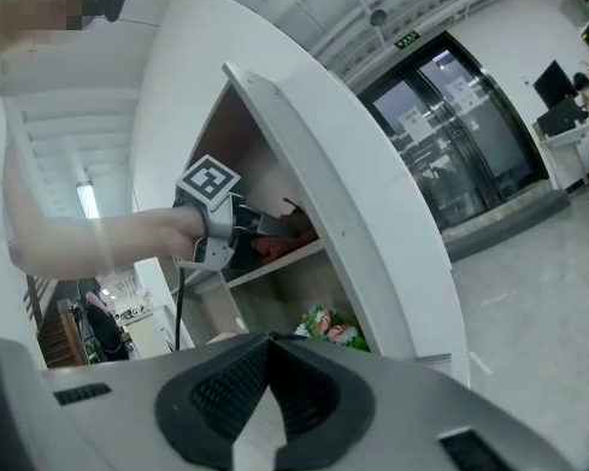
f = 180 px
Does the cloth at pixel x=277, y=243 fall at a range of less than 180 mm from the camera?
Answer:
nope
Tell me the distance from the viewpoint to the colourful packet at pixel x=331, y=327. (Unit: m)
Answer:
0.256 m
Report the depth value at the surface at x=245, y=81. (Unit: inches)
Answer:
9.1 in
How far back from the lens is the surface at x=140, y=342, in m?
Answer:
1.155 m
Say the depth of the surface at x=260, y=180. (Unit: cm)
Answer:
41.3 cm
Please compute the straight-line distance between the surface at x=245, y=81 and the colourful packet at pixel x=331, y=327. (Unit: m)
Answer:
0.404 m
